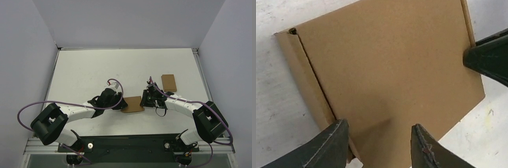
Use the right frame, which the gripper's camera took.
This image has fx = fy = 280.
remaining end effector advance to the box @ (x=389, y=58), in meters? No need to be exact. The along-axis distance from the fingertips to the box @ (x=389, y=58) works out to 0.04 m.
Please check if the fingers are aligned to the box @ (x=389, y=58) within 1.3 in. yep
